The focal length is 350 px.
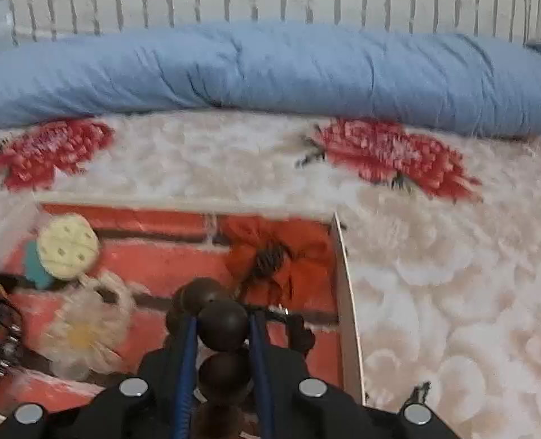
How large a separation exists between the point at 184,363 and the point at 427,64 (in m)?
0.719

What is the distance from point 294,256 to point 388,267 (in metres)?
0.104

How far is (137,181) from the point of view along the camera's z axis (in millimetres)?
414

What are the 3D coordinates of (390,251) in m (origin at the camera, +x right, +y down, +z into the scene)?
(0.121, 0.030, 0.334)

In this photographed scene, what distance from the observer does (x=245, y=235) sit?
294mm

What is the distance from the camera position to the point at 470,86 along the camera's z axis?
58.2 cm

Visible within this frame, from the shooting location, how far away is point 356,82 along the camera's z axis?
0.589 meters

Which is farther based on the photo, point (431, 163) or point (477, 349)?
point (431, 163)

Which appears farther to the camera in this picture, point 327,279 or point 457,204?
point 457,204

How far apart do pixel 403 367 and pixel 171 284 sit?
0.661 ft

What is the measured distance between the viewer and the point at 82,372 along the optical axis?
201mm

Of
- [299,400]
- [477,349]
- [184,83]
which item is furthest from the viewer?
[184,83]

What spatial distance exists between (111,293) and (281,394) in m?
0.208

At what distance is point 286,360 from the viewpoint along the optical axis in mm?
90

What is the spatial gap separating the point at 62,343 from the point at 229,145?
14.82 inches

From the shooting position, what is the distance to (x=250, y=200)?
38.4 centimetres

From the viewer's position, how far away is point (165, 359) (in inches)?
3.37

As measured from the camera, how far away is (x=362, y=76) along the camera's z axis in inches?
23.24

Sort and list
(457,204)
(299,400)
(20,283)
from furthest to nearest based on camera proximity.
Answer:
1. (457,204)
2. (20,283)
3. (299,400)

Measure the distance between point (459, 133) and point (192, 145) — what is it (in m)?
0.525

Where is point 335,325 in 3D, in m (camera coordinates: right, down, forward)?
(0.053, 0.082, 0.261)

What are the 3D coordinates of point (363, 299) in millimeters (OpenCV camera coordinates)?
(82, 68, 288)
